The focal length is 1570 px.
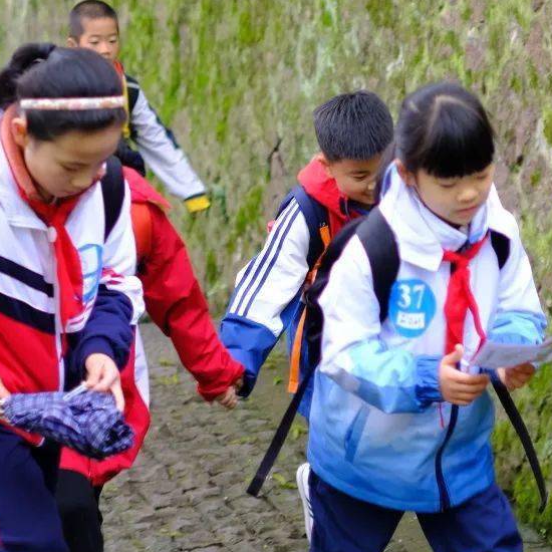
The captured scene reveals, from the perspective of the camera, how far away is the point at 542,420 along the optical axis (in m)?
5.37

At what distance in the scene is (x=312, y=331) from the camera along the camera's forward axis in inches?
148

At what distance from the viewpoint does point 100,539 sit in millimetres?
3812

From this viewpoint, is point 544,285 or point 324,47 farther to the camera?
point 324,47

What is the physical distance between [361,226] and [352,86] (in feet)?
11.6

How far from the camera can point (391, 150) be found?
346 cm

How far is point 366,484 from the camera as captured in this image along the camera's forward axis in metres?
3.37

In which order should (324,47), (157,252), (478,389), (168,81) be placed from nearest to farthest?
(478,389), (157,252), (324,47), (168,81)

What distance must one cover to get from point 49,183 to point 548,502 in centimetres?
275

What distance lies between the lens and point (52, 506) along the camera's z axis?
3.29 m

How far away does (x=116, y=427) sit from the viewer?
3.17 m

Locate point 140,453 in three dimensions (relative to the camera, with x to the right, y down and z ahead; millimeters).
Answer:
(-549, 714, 6295)

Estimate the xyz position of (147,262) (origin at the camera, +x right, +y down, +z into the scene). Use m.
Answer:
(-0.33, -0.03, 4.06)

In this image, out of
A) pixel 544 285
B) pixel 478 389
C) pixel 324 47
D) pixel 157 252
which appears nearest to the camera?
pixel 478 389

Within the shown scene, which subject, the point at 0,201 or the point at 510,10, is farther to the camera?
the point at 510,10

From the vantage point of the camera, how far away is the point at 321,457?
348 centimetres

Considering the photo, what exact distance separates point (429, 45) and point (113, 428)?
3309 mm

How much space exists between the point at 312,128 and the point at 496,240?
3.89 m

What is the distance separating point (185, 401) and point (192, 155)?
209 cm

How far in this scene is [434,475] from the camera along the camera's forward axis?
3326 millimetres

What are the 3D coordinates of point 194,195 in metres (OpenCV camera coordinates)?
(-0.36, -0.36, 7.00)

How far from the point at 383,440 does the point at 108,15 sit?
374 centimetres

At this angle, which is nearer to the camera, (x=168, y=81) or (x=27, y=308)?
(x=27, y=308)
